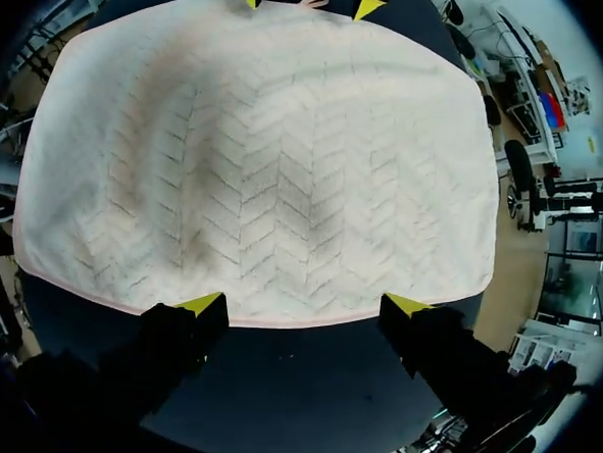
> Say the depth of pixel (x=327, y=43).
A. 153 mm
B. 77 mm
A
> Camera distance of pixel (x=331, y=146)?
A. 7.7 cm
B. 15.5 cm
B
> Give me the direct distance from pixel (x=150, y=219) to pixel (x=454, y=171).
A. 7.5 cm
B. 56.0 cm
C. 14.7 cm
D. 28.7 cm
D
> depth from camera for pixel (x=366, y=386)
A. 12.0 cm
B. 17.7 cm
B
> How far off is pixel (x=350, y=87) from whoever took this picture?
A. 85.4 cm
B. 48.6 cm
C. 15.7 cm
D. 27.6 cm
C
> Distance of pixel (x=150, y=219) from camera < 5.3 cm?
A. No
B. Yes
A
